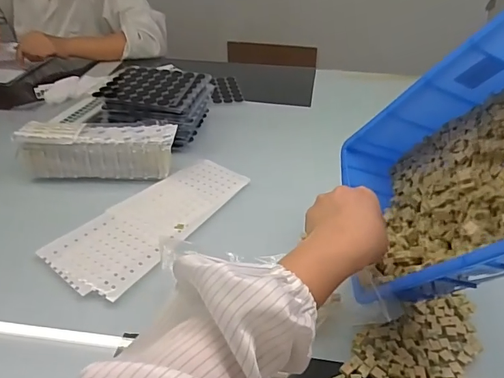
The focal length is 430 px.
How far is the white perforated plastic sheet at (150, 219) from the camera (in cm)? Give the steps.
Endpoints: (65, 281), (245, 176)
True size ≈ 29.5 cm
Size in pixels = sqrt((245 - 65)^2 + (281 - 176)^2) = 208 px
Depth = focal length * true size / size in pixels = 430 * 29.5 / 208 = 61.0 cm
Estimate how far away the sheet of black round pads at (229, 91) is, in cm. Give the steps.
Endpoints: (211, 96), (243, 96)
True size ≈ 7.1 cm
Size in pixels = 243 - 211 = 32 px
Depth = focal length * true size / size in pixels = 430 * 7.1 / 32 = 95.4 cm
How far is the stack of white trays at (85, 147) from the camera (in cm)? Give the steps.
Endpoints: (16, 149), (171, 152)
True size ≈ 24.7 cm
Size in pixels = sqrt((171 - 16)^2 + (152 - 149)^2) = 155 px
Depth = focal length * true size / size in pixels = 430 * 24.7 / 155 = 68.5 cm
